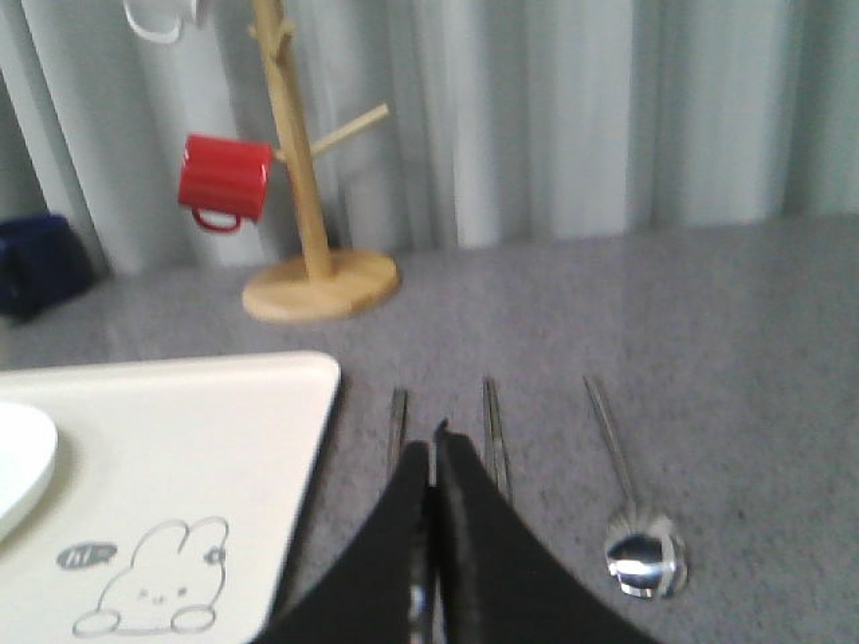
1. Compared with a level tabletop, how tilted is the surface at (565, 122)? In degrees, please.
88
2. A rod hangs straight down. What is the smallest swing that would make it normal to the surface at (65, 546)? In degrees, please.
1
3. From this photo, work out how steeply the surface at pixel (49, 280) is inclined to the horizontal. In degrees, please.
89
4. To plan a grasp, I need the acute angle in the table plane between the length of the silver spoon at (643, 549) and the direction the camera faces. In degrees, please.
11
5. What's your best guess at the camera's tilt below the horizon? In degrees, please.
28
